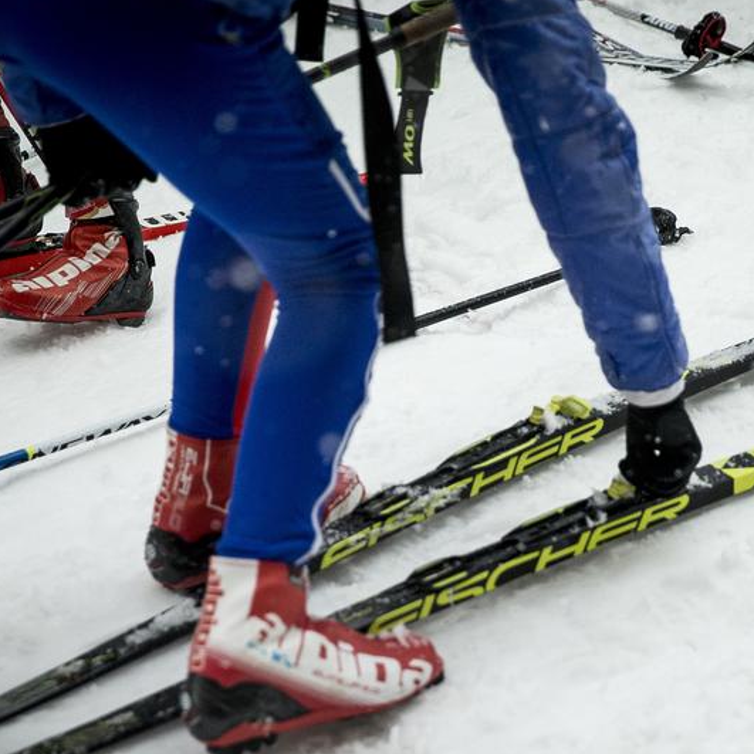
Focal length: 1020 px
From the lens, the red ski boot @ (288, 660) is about 1006 mm away.
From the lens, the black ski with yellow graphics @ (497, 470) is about 1433 mm away.
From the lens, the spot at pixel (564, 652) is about 1156 mm away.
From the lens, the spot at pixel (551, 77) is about 1050 mm away.
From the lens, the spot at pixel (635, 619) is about 1185 mm away.
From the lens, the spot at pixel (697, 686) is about 1071 mm away.
